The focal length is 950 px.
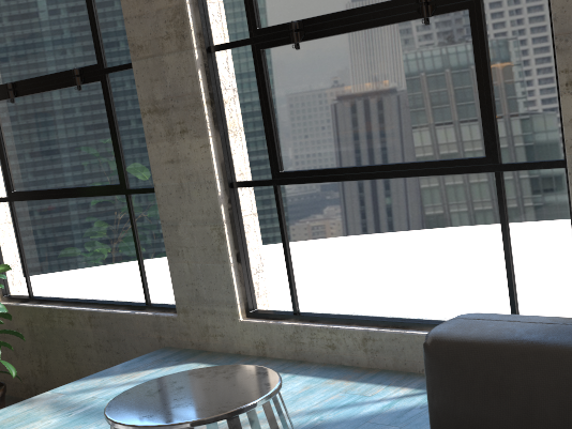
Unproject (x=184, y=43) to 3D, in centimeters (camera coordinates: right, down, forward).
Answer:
(-46, -78, 440)

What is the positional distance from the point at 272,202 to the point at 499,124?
4.09 feet

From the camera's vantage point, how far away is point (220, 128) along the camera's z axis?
4.43 meters

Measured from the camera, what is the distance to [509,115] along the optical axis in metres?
3.40

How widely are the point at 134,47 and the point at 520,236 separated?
2.17m

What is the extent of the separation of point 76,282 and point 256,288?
1489mm

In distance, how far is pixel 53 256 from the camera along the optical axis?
5650 millimetres

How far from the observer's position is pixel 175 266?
4773mm

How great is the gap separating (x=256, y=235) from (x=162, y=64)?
92 cm

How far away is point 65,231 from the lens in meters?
5.51

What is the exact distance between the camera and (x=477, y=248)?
3598 mm

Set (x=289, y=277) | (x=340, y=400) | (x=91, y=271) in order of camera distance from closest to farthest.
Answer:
(x=340, y=400)
(x=289, y=277)
(x=91, y=271)

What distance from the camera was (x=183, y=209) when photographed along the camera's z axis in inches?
183

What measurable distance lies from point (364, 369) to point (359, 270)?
0.42 m

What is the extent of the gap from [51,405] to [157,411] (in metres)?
2.06

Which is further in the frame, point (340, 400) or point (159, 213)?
point (159, 213)

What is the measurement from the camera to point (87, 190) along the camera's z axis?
17.3 feet

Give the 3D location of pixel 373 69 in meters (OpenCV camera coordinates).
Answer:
(0.35, -0.58, 3.78)

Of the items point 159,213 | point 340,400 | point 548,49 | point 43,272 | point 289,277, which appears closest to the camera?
point 548,49

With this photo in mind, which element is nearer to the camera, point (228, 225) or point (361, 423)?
point (361, 423)

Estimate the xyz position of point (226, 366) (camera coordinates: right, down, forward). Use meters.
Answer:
(-0.16, 0.42, 2.60)

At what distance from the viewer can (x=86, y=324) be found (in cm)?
543

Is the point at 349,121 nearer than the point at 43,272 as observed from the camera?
Yes
